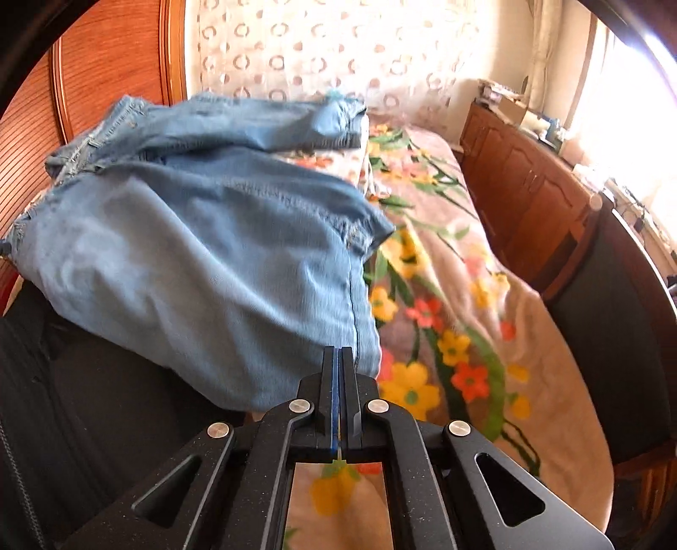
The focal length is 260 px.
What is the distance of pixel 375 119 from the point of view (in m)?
1.208

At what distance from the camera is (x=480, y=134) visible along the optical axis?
141.4 cm

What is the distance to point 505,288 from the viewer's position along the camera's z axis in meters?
0.551

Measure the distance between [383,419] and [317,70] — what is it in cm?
226.4

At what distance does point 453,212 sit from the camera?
2.435 feet

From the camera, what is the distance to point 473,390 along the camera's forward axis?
40.7 cm

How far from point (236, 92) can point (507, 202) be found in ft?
7.102

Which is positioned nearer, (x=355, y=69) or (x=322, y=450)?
(x=322, y=450)

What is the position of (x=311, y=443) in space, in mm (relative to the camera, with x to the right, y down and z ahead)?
(-6, 42, 68)

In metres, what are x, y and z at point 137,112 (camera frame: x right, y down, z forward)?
(-0.441, -0.415, 0.382)

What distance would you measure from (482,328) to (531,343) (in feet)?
0.404

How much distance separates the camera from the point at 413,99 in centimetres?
157.7

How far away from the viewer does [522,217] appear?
3.446 ft

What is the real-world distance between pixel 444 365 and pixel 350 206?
346 millimetres

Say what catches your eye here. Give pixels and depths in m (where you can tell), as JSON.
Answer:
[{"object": "wooden cabinet", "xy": [520, 190], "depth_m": 1.061}, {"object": "pants", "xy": [211, 262]}, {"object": "floral blanket", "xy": [465, 317], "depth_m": 0.492}]

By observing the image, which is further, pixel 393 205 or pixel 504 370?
pixel 393 205

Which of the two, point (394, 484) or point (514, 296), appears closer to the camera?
point (394, 484)

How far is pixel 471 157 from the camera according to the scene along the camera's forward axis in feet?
5.111
